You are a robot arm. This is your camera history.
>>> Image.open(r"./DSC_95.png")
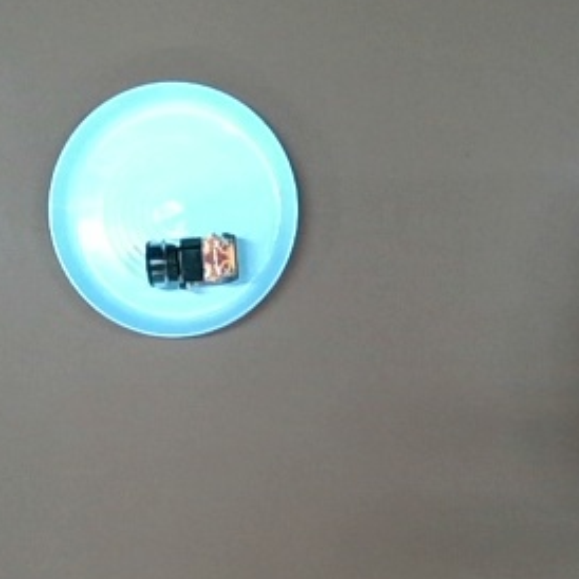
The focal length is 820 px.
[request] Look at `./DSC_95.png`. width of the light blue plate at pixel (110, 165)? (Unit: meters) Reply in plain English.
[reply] Best guess: 0.185 m.
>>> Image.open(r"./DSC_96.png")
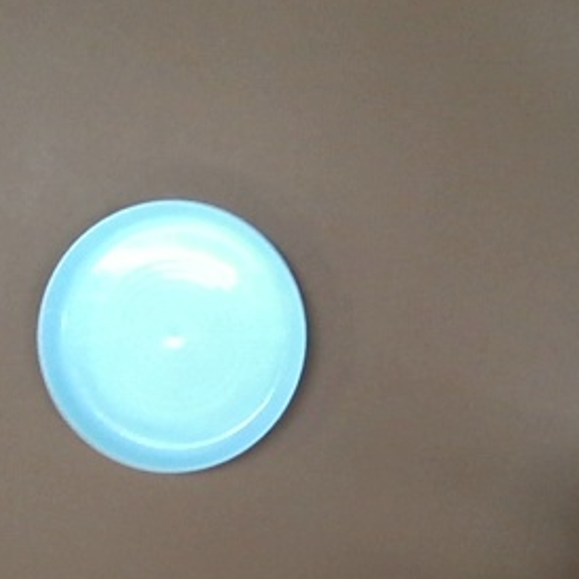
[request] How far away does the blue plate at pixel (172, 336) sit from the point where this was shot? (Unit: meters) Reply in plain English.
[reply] 0.573 m from the camera.
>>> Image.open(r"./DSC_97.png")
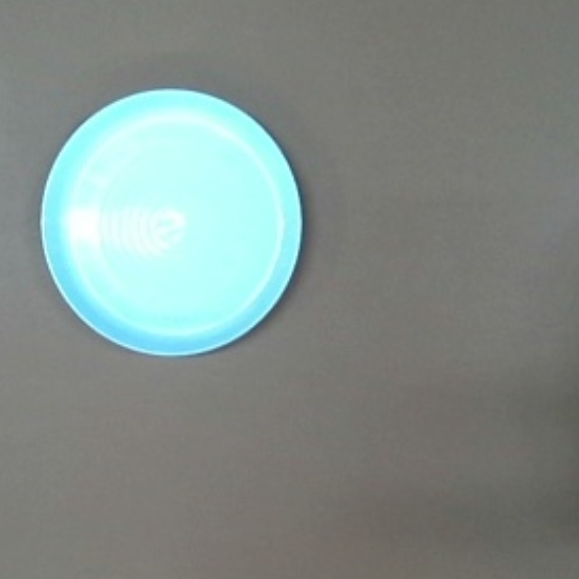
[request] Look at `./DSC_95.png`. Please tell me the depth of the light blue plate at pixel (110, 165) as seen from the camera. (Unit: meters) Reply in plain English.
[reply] It's 0.612 m away.
